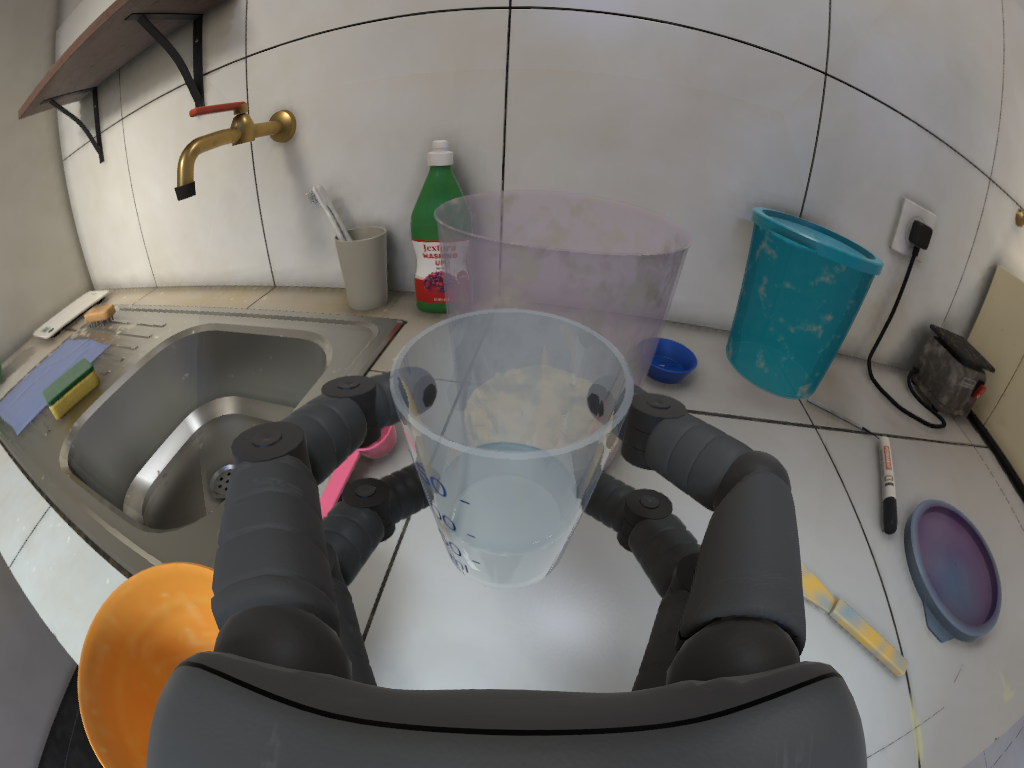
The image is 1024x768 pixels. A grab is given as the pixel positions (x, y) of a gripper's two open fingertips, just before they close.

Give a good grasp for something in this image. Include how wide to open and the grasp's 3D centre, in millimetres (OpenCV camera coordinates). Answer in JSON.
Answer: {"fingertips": [[867, 476], [900, 492]], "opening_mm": 53, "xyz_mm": [396, 107, 286]}

